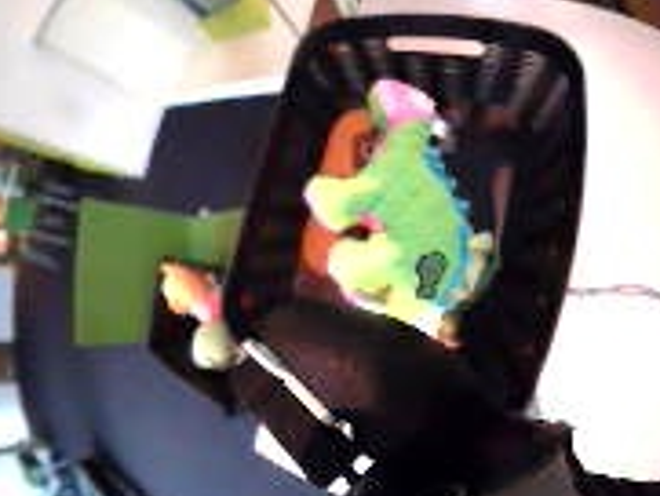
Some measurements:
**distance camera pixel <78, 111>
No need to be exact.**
109 cm

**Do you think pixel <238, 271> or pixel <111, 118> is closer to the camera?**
Pixel <238, 271>

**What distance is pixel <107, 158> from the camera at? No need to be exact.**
135 cm

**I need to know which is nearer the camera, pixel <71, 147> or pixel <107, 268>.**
Pixel <107, 268>

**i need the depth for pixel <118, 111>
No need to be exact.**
131 cm

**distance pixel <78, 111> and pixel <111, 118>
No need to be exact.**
22 cm

